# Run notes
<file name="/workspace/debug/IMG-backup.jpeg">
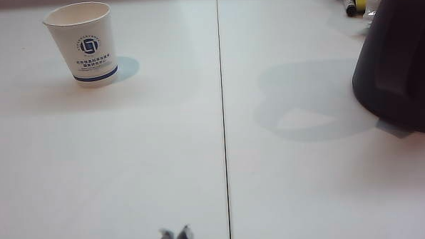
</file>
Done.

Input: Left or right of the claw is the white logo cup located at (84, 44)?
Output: Left.
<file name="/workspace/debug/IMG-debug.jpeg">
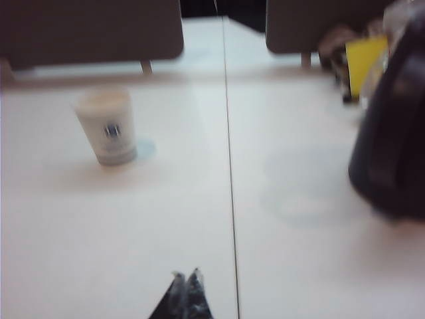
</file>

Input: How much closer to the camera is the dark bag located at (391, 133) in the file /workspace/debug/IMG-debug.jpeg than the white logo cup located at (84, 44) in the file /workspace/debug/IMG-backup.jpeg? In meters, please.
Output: 0.094 m.
